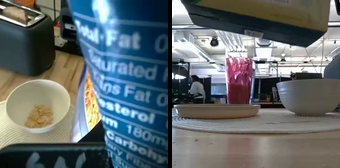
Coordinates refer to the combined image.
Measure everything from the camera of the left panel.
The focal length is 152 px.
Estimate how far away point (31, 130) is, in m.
0.372
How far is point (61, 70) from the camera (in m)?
0.557
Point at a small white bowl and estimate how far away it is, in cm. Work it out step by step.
Position in the image: (15, 101)
Opposite edges: (19, 85), (57, 123)
Size in pixels = √((57 - 19)² + (123 - 85)²) = 54 px
Physical size ≈ 13.9 cm
Depth = focal length · physical size / size in pixels = 152 · 13.9 / 54 = 39.1 cm
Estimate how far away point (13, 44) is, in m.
0.407
